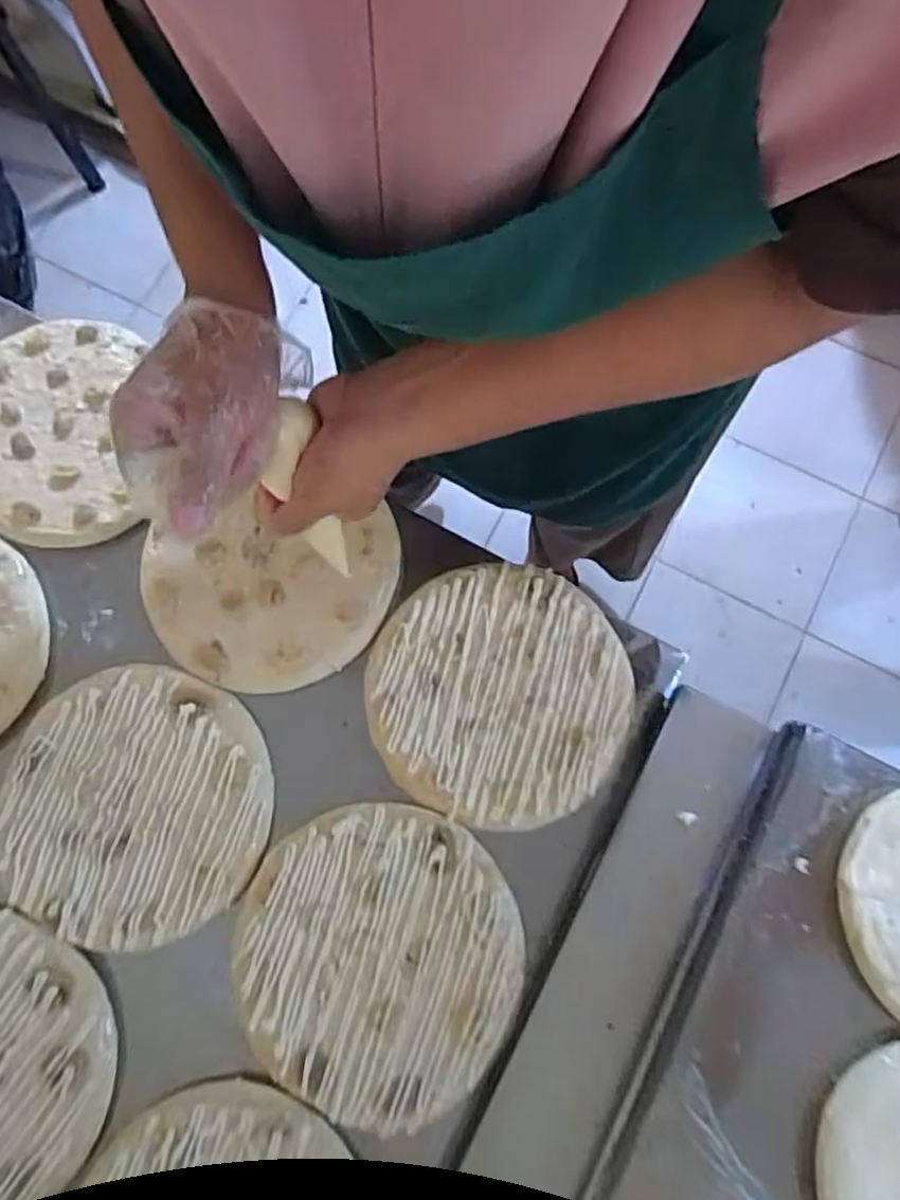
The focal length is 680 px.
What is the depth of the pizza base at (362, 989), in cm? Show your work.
Opposite edges: (381, 802), (381, 1137)
True size ≈ 23.5 cm
Apparent size = 1137 − 802 = 335 px
Depth = focal length × true size / apparent size = 680 × 23.5 / 335 = 47.7 cm
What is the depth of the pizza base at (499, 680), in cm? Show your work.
Opposite edges: (364, 697), (636, 697)
True size ≈ 20.9 cm
Apparent size = 636 − 364 = 272 px
Depth = focal length × true size / apparent size = 680 × 20.9 / 272 = 52.2 cm
